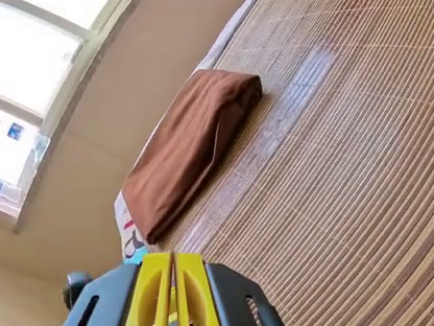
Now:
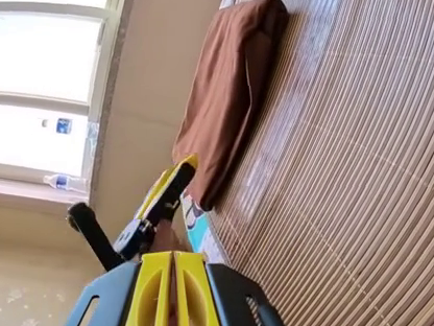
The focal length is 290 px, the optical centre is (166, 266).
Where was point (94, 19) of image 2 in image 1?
[75, 37]
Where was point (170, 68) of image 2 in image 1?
[131, 105]
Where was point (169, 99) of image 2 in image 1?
[122, 134]
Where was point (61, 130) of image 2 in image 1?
[11, 134]
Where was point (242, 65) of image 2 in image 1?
[214, 126]
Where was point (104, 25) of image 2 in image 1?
[82, 46]
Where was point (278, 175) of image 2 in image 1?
[229, 222]
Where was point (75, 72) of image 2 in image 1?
[40, 82]
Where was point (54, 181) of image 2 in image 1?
out of view
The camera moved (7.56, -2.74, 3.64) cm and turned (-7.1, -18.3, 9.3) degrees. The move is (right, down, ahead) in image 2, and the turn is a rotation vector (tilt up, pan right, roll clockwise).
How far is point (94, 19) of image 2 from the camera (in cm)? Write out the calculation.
In image 1: (75, 37)
Lens distortion: too large to triangulate
Depth by eye ~ 118.6 cm
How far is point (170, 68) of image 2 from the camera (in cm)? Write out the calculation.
In image 1: (131, 105)
Lens distortion: too large to triangulate
Depth by eye ~ 118.8 cm
